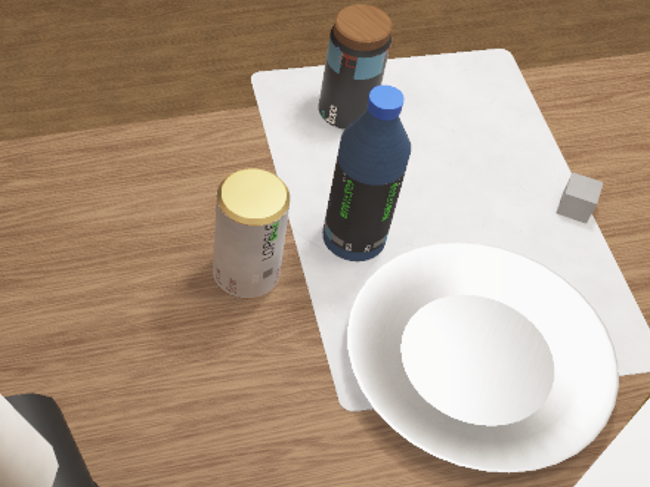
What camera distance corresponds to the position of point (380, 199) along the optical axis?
94.8cm

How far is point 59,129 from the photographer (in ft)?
7.04

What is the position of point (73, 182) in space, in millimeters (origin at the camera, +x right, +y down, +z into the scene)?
(-263, -65, 1042)

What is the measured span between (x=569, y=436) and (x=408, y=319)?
0.18 meters

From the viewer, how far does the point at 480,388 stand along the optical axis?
37.16 inches

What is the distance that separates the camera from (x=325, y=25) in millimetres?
2445

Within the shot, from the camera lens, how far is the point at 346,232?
0.99 m

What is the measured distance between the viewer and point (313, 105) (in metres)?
1.15

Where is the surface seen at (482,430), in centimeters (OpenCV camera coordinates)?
(13.7, 16.5, 91.6)

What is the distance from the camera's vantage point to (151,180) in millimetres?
1055

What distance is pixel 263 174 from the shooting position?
3.004 ft

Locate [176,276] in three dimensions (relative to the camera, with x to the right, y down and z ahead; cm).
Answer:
(-14.5, 3.2, 98.4)

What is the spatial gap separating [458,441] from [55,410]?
360 mm

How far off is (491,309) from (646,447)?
37.7cm

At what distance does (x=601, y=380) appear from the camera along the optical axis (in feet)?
3.12
